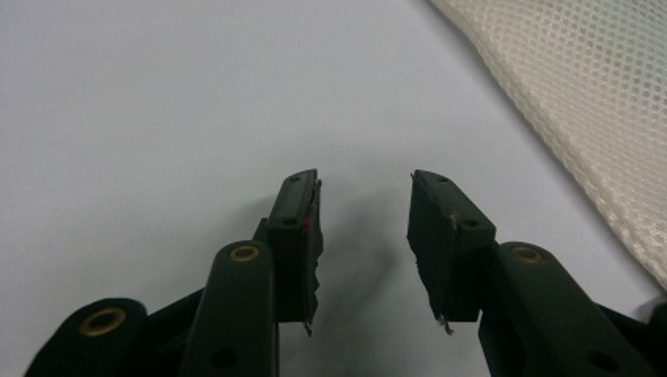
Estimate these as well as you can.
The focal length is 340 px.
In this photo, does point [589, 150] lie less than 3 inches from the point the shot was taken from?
No
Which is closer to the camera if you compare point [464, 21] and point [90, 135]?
point [90, 135]
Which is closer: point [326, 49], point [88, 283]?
point [88, 283]
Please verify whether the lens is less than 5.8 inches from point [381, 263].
Yes
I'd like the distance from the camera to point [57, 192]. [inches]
4.9
